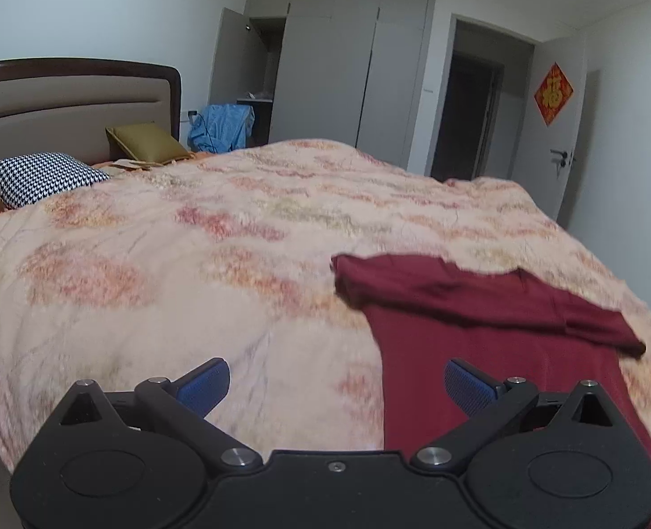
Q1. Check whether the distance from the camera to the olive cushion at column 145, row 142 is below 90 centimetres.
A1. no

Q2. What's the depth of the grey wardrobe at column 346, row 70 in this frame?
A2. The grey wardrobe at column 346, row 70 sits about 264 centimetres away.

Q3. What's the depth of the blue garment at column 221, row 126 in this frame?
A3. Approximately 252 centimetres.

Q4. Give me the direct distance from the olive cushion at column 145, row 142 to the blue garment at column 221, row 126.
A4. My estimate is 113 centimetres.

